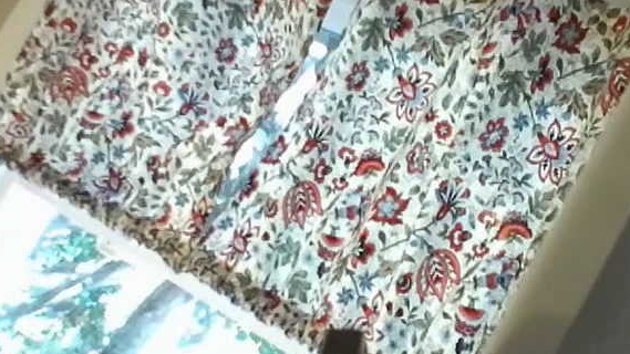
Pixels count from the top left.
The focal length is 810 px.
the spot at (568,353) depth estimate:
164 mm
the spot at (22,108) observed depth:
1212 mm
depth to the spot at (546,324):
160 mm
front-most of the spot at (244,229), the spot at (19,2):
the spot at (244,229)
